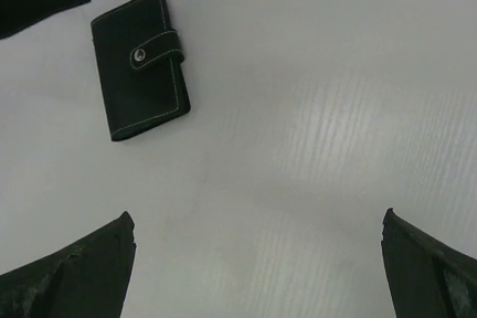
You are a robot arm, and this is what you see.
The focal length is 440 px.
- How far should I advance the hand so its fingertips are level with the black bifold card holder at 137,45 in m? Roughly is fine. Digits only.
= 0.21
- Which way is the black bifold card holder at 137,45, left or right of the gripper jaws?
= left
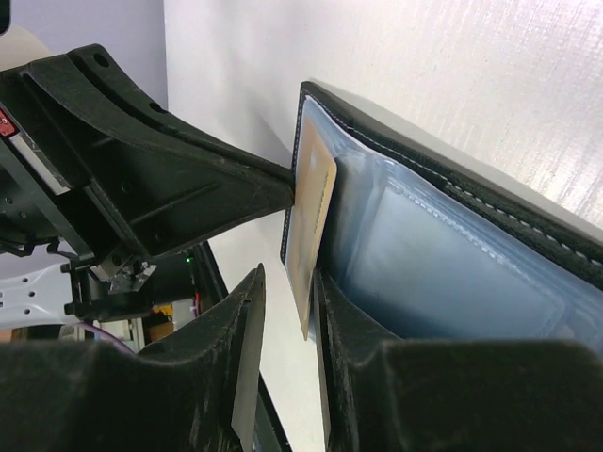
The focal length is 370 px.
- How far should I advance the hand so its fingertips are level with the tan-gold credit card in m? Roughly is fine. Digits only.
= 0.03
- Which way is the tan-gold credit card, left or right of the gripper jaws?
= right
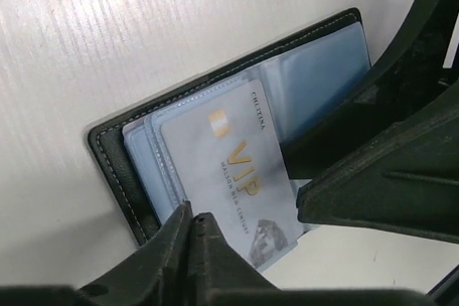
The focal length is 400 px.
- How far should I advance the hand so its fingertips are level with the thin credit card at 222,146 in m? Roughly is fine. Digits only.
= 0.04
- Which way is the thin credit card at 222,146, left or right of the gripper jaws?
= right
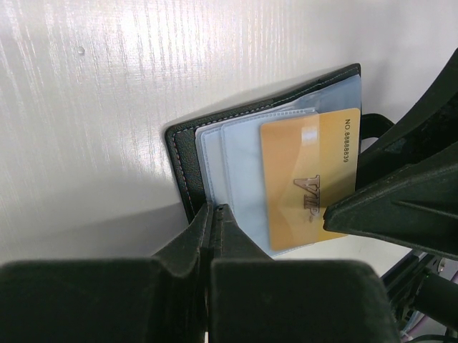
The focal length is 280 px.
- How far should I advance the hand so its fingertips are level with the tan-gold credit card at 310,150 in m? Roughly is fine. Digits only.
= 0.02
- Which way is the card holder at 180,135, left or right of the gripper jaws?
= left
